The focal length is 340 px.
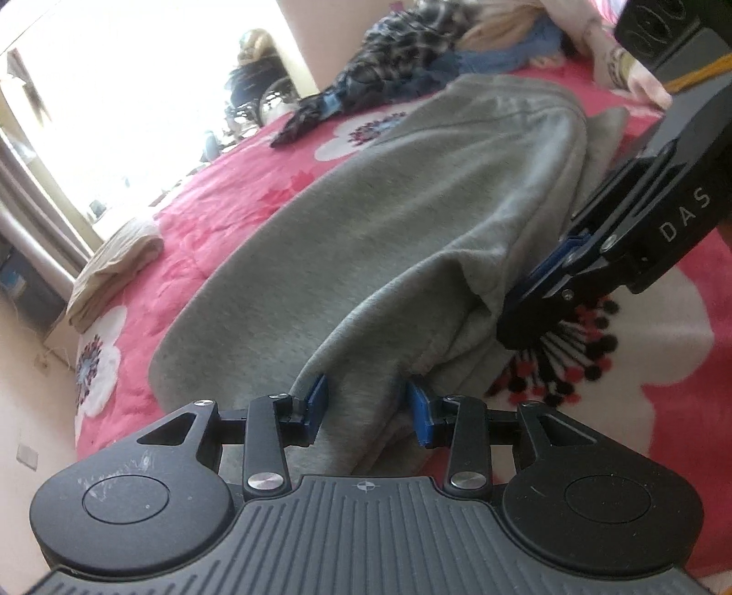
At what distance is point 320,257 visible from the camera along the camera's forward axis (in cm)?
26.5

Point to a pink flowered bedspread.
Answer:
(663, 366)

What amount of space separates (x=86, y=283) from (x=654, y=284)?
0.71 m

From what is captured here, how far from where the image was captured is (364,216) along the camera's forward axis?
0.915ft

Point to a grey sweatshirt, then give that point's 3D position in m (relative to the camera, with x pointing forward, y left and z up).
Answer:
(388,219), at (0.268, -0.016, 0.065)

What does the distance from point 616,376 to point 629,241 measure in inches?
4.24

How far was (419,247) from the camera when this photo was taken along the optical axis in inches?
9.78

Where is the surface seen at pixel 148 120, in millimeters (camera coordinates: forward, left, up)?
(1711, 1467, 1211)

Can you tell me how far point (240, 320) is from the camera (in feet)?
0.79

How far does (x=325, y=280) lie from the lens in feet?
0.83

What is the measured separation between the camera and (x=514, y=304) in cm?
13.4

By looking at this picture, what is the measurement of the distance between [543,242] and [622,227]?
10.3cm

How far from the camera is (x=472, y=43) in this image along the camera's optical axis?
0.53 meters

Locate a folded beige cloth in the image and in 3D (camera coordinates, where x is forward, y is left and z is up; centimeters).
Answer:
(119, 270), at (44.6, 40.1, 5.1)

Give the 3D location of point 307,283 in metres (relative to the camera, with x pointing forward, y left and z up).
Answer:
(0.253, 0.045, 0.013)

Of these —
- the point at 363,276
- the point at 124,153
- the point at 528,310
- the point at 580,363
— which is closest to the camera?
the point at 528,310

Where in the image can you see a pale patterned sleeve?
(617, 59)

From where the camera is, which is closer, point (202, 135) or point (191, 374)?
point (191, 374)

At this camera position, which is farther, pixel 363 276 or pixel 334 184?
pixel 334 184

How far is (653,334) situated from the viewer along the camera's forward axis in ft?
0.48

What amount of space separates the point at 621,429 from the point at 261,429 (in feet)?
0.54
